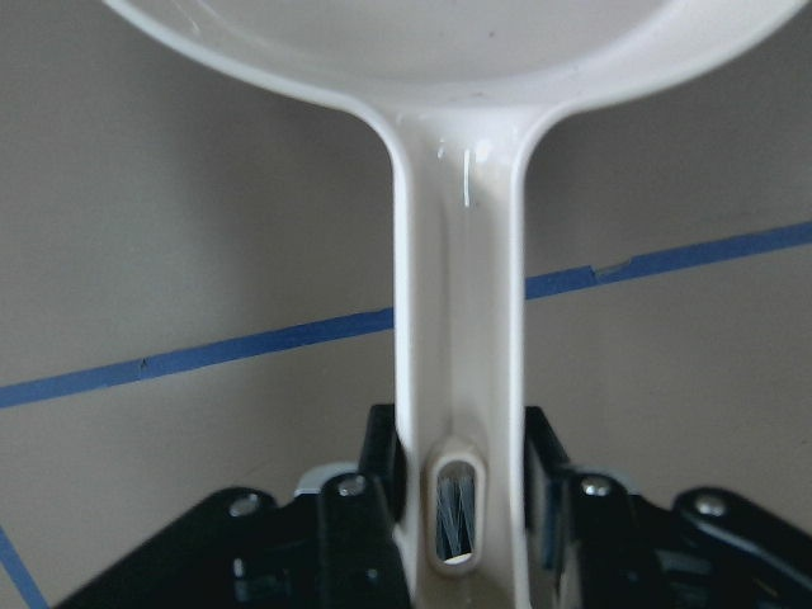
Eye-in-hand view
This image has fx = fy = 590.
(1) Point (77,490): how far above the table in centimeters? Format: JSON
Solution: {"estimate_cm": 0.0}
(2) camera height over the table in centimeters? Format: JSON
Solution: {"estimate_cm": 23.3}
